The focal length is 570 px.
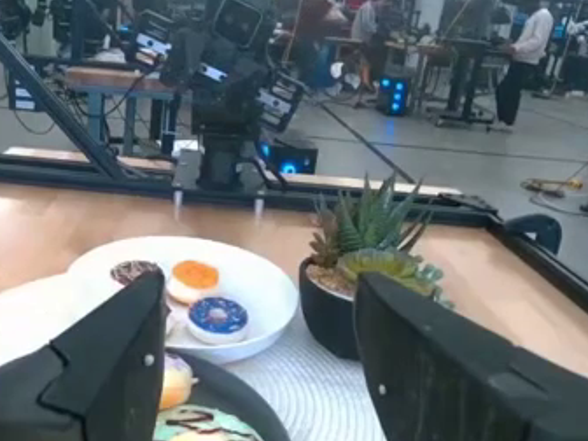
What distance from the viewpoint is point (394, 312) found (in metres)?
0.091

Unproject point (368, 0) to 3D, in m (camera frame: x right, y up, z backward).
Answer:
(0.570, 1.747, -4.633)

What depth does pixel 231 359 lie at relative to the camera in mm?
407

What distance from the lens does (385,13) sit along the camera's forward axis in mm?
4684

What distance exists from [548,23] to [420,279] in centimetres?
511.0

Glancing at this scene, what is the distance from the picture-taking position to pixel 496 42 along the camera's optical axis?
4898 mm

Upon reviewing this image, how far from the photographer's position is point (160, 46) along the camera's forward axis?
1.873 ft

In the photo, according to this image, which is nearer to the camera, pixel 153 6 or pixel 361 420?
pixel 361 420

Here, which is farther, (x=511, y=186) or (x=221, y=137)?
(x=511, y=186)

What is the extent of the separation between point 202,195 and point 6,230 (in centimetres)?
26.6

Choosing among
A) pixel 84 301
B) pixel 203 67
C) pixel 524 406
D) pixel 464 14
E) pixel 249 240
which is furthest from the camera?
pixel 464 14

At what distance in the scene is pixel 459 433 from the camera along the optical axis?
7.7cm

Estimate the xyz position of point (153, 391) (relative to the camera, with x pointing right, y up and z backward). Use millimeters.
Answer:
(-22, -27, -86)

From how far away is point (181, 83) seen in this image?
1.874 feet

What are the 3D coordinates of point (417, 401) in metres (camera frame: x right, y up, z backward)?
(0.017, -0.026, -0.086)

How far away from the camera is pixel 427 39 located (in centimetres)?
480.7

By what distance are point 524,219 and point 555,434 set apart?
0.785m

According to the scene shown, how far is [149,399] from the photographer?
0.085 m

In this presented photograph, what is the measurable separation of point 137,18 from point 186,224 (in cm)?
23.9

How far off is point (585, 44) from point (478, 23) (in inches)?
34.08

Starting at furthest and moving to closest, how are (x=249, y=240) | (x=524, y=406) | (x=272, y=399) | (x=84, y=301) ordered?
1. (x=249, y=240)
2. (x=84, y=301)
3. (x=272, y=399)
4. (x=524, y=406)

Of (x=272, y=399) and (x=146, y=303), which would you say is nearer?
(x=146, y=303)

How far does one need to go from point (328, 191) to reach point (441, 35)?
4369 mm
